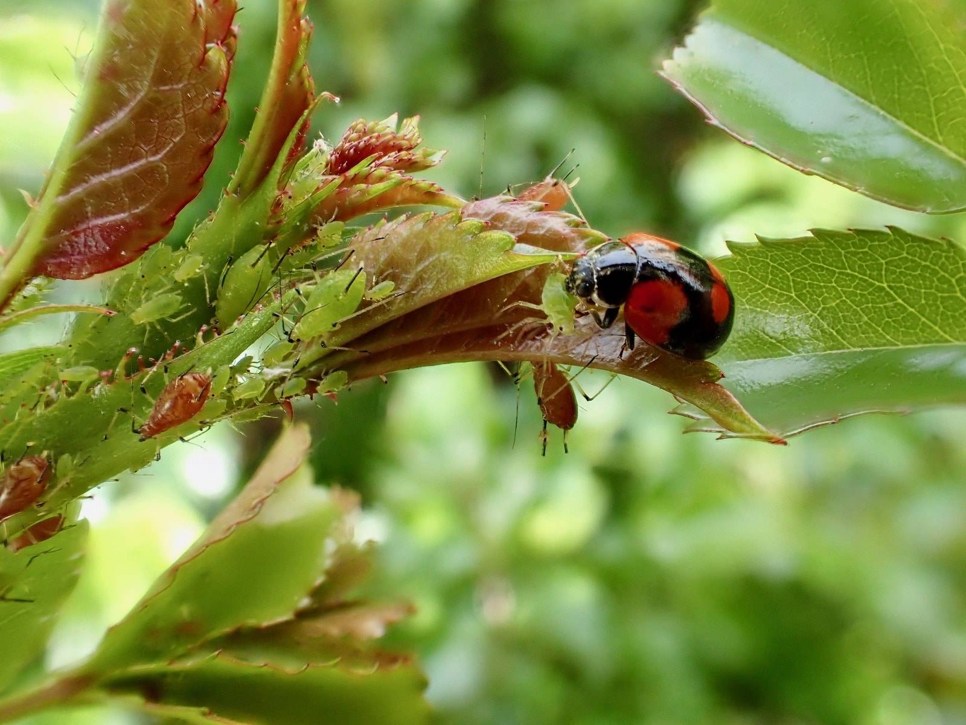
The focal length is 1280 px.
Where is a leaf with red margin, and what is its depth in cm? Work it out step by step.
Position in the image: (575, 352)
Opposite edges: (335, 364), (783, 441)
Span in pixels = √((783 − 335)² + (441 − 364)²) = 455 px
True span ≈ 1.7 cm
Depth = focal length × true span / span in pixels = 1280 × 1.7 / 455 = 4.8 cm
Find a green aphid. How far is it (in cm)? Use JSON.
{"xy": [244, 285], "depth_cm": 4.7}
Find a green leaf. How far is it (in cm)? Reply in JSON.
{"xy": [427, 266], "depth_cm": 4.6}
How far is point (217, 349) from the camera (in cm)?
4.7
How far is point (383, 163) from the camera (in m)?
0.047
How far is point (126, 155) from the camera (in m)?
0.045
